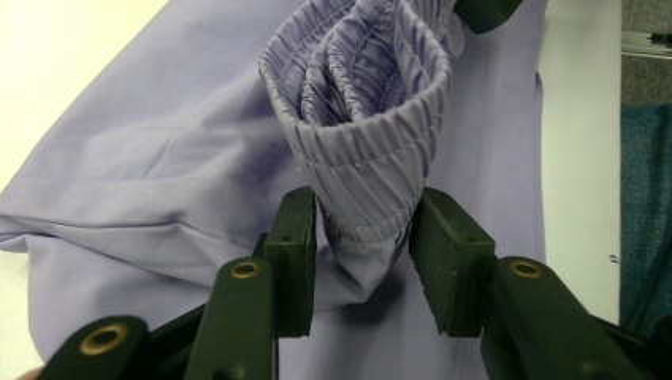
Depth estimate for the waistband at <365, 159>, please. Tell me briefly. Roughly 63 millimetres.
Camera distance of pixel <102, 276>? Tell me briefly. I'd estimate 125 millimetres.
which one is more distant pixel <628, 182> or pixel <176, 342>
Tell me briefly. Pixel <628, 182> sits farther back.
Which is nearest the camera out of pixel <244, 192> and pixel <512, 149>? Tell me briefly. Pixel <244, 192> is nearer.
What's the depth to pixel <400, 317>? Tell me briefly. 121 millimetres from the camera.
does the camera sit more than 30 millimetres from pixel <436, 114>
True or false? True
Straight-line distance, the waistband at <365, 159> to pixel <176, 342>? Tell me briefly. roughly 48 millimetres
